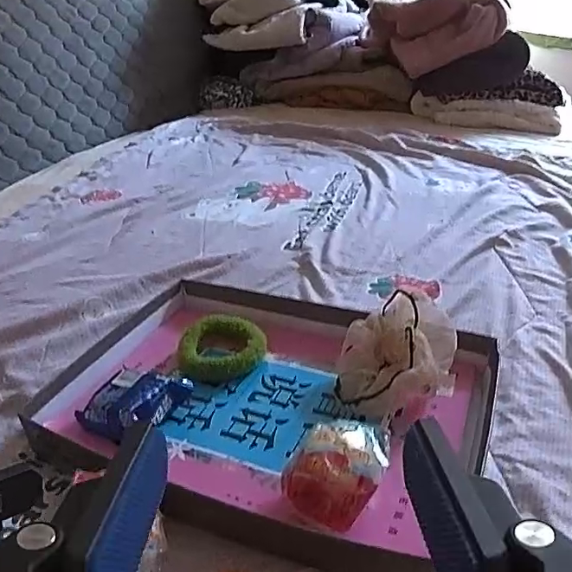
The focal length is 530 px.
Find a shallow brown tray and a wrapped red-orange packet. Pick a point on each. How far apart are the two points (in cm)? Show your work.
Shallow brown tray: at (490, 391), depth ≈ 37.1 cm
Wrapped red-orange packet: at (338, 473), depth ≈ 27.4 cm
Offset in the image plane ≈ 12.5 cm
Depth offset = 37.1 - 27.4 = 9.7 cm
Distance = √(offset in the image plane² + depth offset²) = √(12.5² + 9.7²) = 15.8 cm
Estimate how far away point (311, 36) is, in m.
1.299
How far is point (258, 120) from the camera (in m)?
1.137
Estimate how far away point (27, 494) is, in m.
0.162
